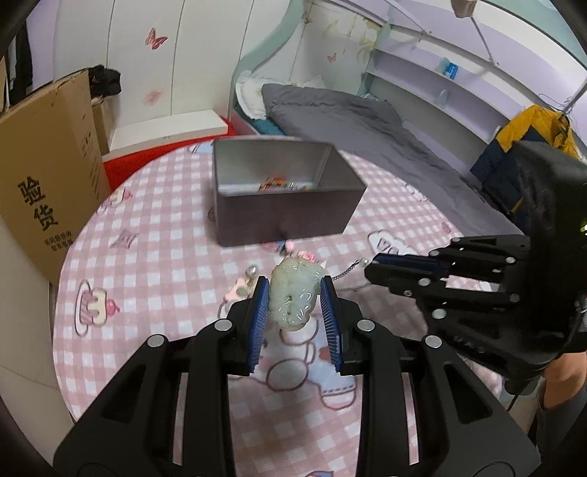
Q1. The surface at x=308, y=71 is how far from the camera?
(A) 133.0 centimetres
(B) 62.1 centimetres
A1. A

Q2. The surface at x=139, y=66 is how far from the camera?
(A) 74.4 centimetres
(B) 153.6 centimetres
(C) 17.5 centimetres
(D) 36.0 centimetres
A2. A

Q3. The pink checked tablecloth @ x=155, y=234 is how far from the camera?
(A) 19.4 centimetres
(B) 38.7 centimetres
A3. A

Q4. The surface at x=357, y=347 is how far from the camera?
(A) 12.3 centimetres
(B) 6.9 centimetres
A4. B

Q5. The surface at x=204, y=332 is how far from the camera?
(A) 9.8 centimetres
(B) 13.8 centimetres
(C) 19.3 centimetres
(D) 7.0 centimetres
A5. D

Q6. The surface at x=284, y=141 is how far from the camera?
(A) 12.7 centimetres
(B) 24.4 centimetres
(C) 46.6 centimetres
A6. B

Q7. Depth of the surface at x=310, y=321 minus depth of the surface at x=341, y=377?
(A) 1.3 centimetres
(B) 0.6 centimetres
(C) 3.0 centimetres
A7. C

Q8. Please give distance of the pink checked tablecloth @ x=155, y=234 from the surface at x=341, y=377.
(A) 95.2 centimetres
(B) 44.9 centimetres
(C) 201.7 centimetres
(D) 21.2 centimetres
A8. D

